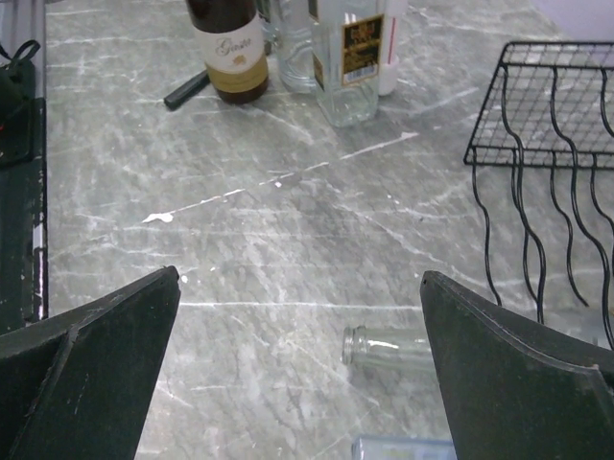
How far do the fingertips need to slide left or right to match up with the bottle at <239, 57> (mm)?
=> 81 left
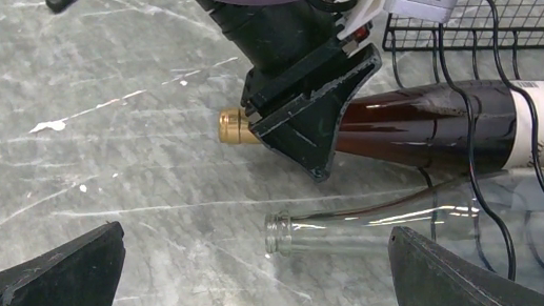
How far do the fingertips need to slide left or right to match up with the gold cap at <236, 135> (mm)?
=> 22 left
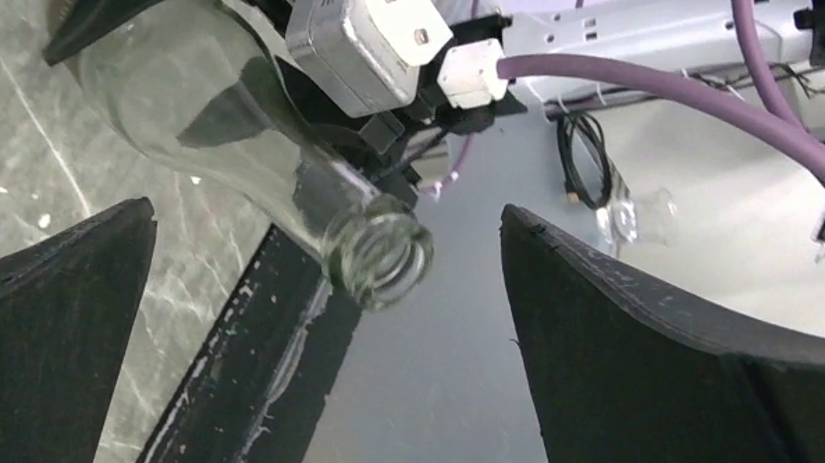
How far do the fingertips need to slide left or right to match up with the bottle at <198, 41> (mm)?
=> 56 left
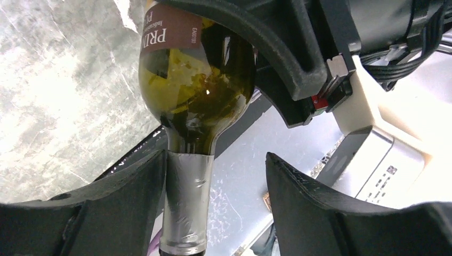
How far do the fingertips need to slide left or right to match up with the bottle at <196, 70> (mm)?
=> 8 left
